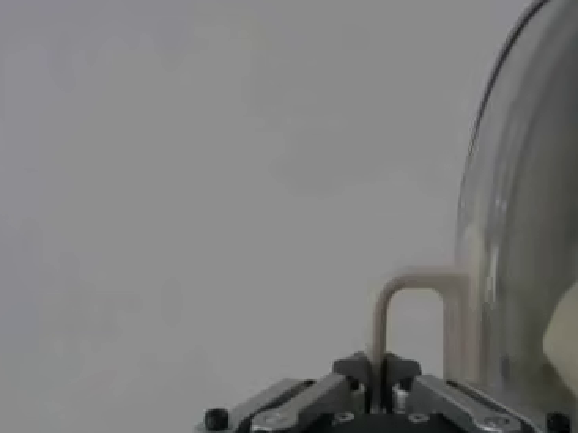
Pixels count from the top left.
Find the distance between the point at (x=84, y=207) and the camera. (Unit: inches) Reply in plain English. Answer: About 21 in from the camera.
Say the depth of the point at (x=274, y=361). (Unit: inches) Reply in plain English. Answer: Roughly 20 in from the viewpoint.
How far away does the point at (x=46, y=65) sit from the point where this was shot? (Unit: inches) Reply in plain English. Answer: Close to 22 in.
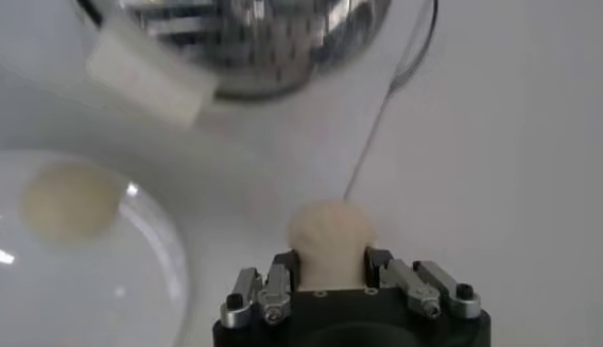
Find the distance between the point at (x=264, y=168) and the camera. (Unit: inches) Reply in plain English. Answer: About 21 in from the camera.
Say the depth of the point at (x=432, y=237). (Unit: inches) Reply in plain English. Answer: Roughly 27 in from the viewpoint.
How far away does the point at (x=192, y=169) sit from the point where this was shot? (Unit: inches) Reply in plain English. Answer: Close to 19 in.
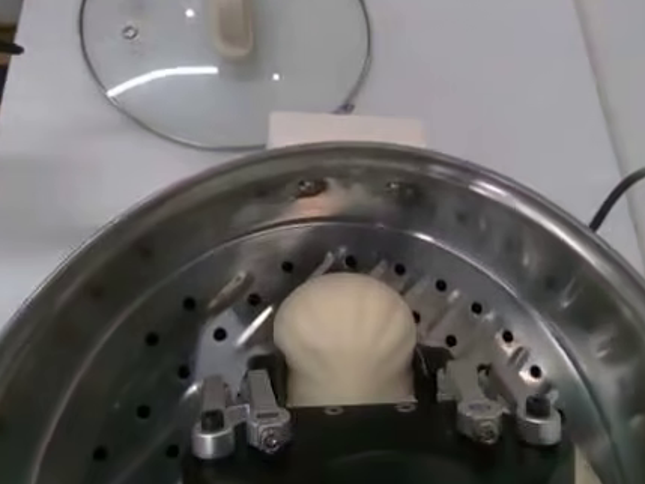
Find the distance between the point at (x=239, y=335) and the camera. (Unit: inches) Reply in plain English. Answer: About 10 in from the camera.
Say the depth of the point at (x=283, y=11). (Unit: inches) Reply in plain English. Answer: Roughly 19 in from the viewpoint.
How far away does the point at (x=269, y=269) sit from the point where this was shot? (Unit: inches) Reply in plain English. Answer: Close to 10 in.
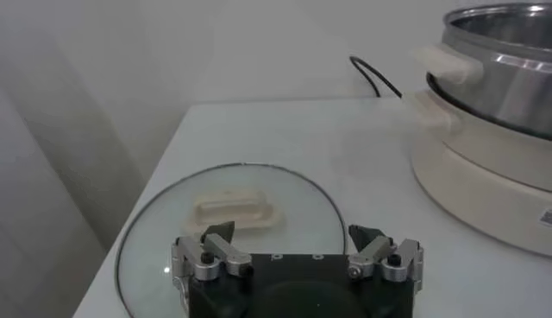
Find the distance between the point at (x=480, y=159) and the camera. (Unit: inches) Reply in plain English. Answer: About 13 in from the camera.
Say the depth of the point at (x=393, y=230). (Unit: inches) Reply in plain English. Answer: Roughly 15 in from the viewpoint.
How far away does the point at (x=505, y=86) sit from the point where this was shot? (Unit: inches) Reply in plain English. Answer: Close to 11 in.
